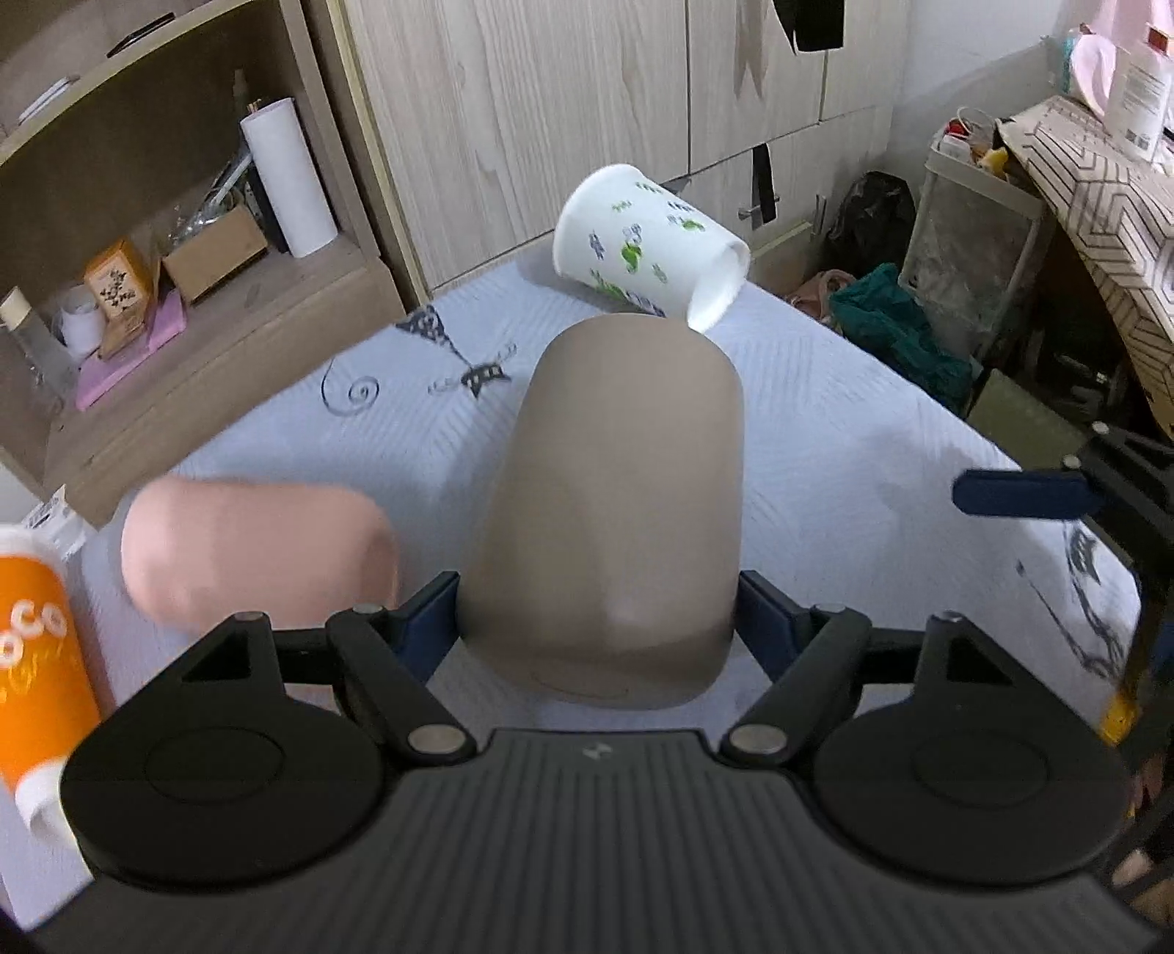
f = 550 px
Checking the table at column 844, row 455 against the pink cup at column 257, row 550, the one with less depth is the pink cup.
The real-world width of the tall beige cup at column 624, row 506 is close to six centimetres.
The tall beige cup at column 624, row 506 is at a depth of twelve centimetres.
